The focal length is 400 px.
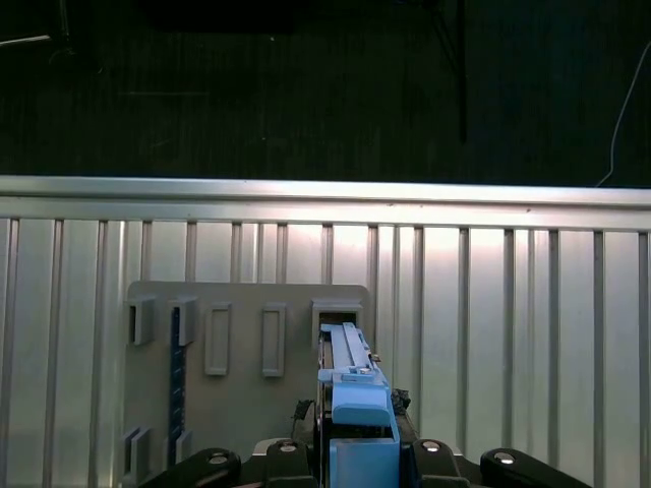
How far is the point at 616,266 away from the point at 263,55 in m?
1.104

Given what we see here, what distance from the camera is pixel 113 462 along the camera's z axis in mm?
343

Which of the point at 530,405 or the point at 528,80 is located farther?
the point at 528,80

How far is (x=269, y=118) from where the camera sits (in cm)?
117.2

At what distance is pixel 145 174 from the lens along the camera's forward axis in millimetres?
1171

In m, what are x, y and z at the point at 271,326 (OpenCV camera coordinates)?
(-0.044, 0.064, 0.334)

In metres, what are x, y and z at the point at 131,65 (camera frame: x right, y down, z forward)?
(-0.567, -0.543, 1.176)

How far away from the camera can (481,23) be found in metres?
1.196

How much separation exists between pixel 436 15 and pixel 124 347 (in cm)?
119.0

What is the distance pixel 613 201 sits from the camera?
0.352 meters

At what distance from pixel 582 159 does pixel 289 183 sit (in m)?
1.173

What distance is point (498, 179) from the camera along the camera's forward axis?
46.26 inches

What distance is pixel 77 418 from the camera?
0.344 m

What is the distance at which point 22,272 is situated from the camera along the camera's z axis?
34.9 cm

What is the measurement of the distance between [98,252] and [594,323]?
0.439 metres

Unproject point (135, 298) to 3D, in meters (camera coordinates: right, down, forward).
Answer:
(-0.158, 0.041, 0.338)

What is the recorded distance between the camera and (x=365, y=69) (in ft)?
3.874

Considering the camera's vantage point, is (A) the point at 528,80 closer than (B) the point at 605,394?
No

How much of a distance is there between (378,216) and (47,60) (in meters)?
1.310

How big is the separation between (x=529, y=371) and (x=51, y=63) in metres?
1.447

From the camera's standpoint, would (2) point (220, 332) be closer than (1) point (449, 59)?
Yes
